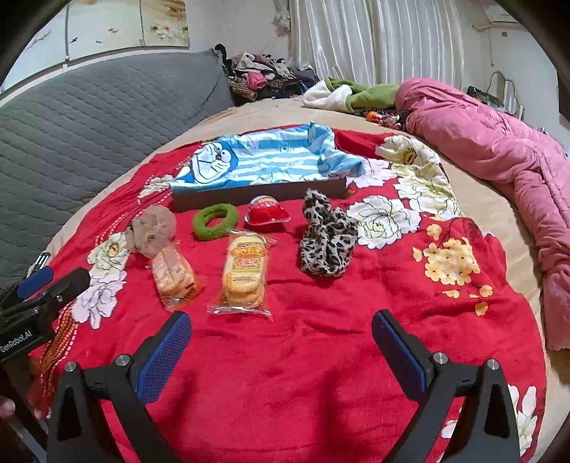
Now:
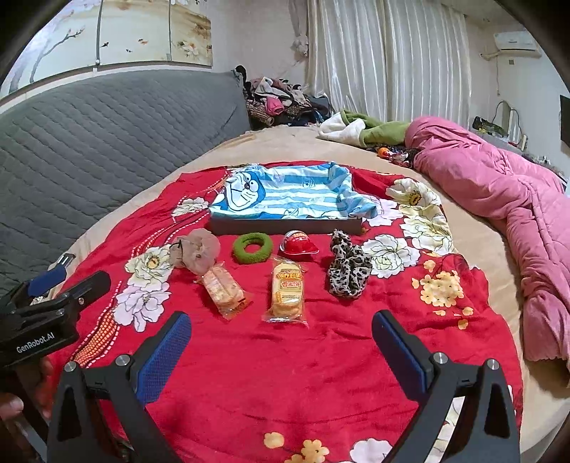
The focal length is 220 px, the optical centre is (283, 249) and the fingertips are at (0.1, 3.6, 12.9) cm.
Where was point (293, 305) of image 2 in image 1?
[247, 290]
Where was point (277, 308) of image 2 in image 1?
[229, 295]
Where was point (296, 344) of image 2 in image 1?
[255, 343]
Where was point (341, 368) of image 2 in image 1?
[315, 375]
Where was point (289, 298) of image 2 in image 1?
[243, 281]
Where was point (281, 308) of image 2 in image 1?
[233, 295]
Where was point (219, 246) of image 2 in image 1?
[174, 223]
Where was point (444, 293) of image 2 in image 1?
[455, 267]
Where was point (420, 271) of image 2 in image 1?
[423, 239]
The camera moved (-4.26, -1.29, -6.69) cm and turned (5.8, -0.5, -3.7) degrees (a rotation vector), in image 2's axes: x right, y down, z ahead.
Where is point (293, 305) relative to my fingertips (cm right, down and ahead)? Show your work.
In image 1: (247, 290)
Lens distortion: small
With the camera's turn undone = (247, 290) rotated by (-5.8, 0.5, 3.7) degrees = (245, 311)
Shift in x = 245 - 293 = -48 px
Pixels from centre = 245 - 283 = -38 px
Depth = (focal length * move right - pixels from centre * move ahead) / shift = (220 * (-4.26) - (-38) * (-6.69)) / (-48) = (-937.2 - 254.22) / (-48) = -1191.42 / (-48) = 24.8 cm
Right of the camera ~ 1.1 cm
Down from the camera ~ 6.5 cm
Offset = (right, down, depth) - fingertips = (1.1, 6.5, 24.8) - (0.1, 3.6, 12.9) = (1.0, 2.9, 11.9) cm
Between the fingers? no
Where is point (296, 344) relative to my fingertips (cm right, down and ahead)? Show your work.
In image 1: (255, 343)
Lens distortion: too large to triangulate
Depth ~ 22.7 cm
Right of the camera ~ 1.5 cm
Down from the camera ~ 10.6 cm
Offset = (right, down, depth) - fingertips = (1.5, 10.6, 22.7) - (0.1, 3.6, 12.9) = (1.4, 7.0, 9.8) cm
Between the fingers? no
